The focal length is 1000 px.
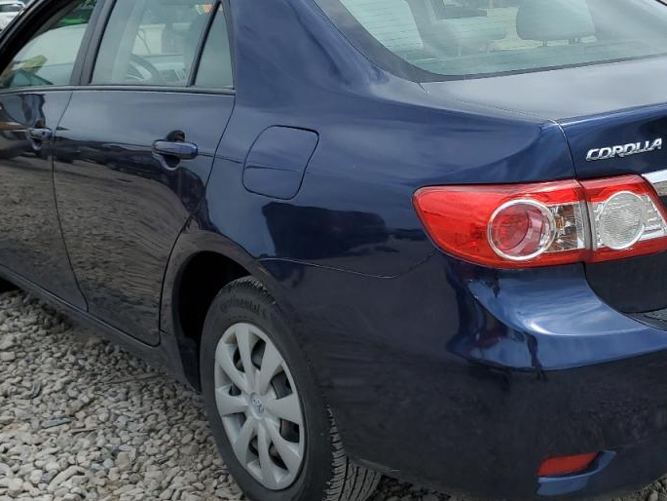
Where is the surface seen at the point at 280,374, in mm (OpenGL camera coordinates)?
(-136, -325, -2630)

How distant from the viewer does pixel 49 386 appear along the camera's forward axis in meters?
3.91

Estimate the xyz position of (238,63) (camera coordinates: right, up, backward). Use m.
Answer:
(-0.26, 0.51, -2.76)

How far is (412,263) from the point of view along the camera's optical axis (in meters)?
2.12

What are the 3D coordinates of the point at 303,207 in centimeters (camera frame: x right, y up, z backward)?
(-7, 10, -238)

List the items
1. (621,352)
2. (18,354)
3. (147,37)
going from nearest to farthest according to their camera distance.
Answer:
(621,352) → (147,37) → (18,354)

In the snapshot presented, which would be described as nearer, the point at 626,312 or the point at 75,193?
the point at 626,312

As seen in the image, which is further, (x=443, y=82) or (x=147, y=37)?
(x=147, y=37)

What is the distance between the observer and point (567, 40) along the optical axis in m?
2.78

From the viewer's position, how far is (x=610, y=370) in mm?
2018

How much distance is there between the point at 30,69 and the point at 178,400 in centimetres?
145

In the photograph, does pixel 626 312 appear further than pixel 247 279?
No

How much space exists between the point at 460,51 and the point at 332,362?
0.89 metres

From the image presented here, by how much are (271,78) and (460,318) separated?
0.92 meters

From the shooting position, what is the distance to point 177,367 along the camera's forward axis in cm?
308

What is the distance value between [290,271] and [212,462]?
3.53ft

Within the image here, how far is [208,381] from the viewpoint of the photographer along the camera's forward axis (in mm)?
2923

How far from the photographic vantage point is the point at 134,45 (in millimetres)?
3355

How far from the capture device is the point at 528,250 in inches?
79.5

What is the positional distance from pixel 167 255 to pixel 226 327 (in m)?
0.32

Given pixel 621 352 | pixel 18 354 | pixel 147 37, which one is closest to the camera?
pixel 621 352

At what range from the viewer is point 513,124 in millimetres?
2054

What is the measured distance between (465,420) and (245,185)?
0.85 metres
